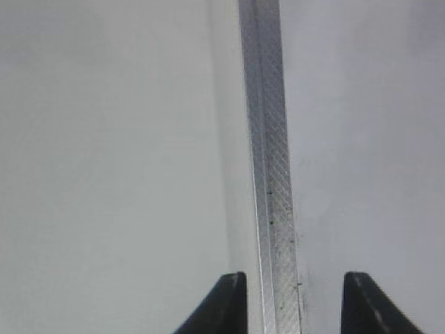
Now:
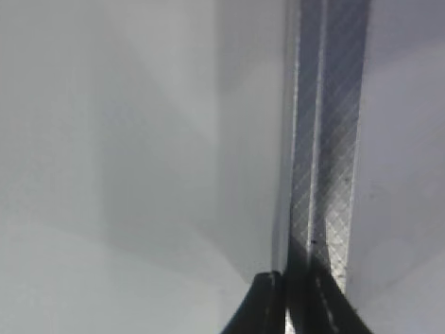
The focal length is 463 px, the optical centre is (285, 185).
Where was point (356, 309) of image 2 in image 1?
[306, 238]
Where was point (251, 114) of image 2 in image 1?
[231, 126]
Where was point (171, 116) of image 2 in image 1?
[191, 131]
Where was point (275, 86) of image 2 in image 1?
[241, 110]
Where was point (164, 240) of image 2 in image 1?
[192, 200]
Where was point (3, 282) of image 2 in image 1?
[111, 229]
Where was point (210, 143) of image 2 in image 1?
[211, 144]
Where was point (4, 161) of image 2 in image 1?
[112, 161]
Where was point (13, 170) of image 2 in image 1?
[117, 166]
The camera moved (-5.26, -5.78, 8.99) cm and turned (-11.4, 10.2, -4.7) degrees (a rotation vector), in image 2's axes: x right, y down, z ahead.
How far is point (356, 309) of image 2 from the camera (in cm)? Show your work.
Match in image 1: (306, 238)
Lens distortion: small
Without the rotation = (306, 238) rotated by (11.4, -10.2, 4.7) degrees = (222, 144)
Parallax in y = 144 - 309 = -165 px
Pixels from centre = 144 - 185 = -41 px
Depth = (focal length * move down - pixels from centre * move ahead) / parallax = (463 * (-5.78) - (-41) * 8.99) / (-165) = (-2676.14 - (-368.59)) / (-165) = -2307.55 / (-165) = 14.0 cm
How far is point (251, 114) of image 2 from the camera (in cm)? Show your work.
Match in image 1: (231, 126)
Lens distortion: small
Without the rotation = (231, 126) rotated by (11.4, -10.2, 4.7) degrees = (149, 16)
Parallax in x = 149 - 251 = -102 px
Pixels from centre = 149 - 285 = -136 px
Depth = (focal length * move right - pixels from centre * move ahead) / parallax = (463 * (-5.26) - (-136) * 8.99) / (-102) = (-2435.38 - (-1222.64)) / (-102) = -1212.74 / (-102) = 11.9 cm
